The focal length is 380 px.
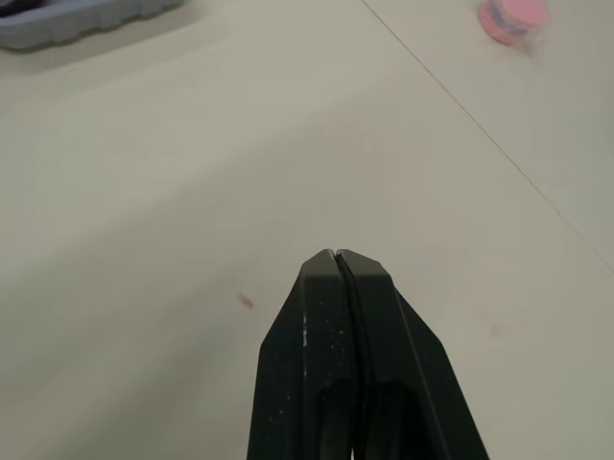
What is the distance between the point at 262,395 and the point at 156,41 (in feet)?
0.749

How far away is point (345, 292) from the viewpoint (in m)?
0.072

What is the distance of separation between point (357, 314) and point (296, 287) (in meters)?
0.014

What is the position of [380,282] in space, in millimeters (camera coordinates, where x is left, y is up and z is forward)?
(-14, -10, 73)

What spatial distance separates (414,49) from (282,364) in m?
0.304

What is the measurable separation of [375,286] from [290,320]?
1.8 cm

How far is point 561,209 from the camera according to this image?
0.292 metres

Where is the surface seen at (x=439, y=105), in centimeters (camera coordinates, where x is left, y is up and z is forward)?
(-10.2, 9.6, 28.5)

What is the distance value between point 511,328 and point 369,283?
0.204 meters

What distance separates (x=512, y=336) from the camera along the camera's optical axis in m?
0.230

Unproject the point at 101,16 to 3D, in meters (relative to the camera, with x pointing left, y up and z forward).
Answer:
(0.113, 0.118, 0.202)

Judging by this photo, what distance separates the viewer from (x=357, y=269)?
0.254 ft

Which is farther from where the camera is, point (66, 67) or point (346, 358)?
point (66, 67)

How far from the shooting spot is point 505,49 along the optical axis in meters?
0.338

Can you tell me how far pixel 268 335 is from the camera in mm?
68

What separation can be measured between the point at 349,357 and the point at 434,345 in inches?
0.62

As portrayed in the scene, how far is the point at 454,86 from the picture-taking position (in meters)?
0.298

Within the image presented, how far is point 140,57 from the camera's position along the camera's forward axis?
21.3cm

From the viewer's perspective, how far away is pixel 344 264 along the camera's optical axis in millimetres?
83
